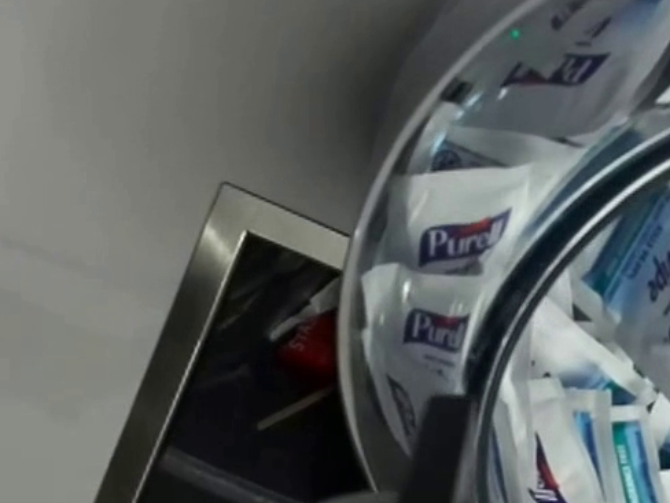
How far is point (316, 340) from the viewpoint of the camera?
19.10 inches

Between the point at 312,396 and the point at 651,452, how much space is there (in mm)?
255

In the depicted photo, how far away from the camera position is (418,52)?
404 mm

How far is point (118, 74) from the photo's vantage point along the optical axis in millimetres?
450

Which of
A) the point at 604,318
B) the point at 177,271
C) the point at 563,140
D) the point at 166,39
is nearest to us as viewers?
the point at 563,140

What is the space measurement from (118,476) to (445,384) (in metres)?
0.296

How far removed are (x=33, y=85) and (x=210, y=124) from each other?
2.76 inches

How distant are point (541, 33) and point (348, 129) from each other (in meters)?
0.205

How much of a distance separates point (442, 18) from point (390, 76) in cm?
4.7

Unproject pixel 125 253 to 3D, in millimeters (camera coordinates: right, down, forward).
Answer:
(-89, 2, 475)

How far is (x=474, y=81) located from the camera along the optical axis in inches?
10.37

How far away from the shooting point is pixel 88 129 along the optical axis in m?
0.458

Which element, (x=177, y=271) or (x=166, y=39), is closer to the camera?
(x=166, y=39)

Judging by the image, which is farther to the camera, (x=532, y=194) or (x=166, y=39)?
(x=166, y=39)

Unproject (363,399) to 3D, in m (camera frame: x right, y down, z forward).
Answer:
(0.008, 0.039, 0.268)

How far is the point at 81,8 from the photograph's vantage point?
1.452 feet

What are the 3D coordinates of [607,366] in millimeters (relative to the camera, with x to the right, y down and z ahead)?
(72, 30, 260)

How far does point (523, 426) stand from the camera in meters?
0.258

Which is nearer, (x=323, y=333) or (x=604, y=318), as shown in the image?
(x=604, y=318)

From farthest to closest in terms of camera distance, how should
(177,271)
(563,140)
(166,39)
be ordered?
(177,271)
(166,39)
(563,140)

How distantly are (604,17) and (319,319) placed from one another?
270 millimetres

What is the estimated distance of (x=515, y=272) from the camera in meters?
0.199

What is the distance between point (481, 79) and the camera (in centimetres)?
26.2
